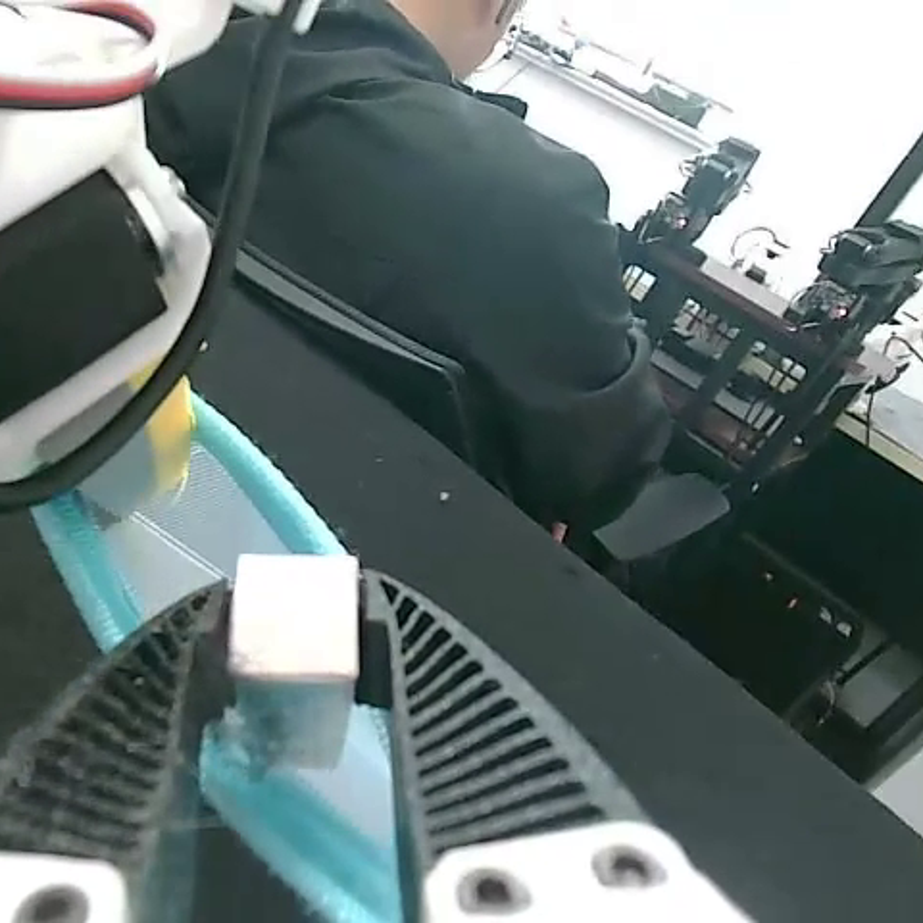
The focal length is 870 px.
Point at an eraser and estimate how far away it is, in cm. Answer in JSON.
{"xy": [293, 620], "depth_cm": 12.2}
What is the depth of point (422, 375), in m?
0.527
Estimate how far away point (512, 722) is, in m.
0.096
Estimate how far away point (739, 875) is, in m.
0.325
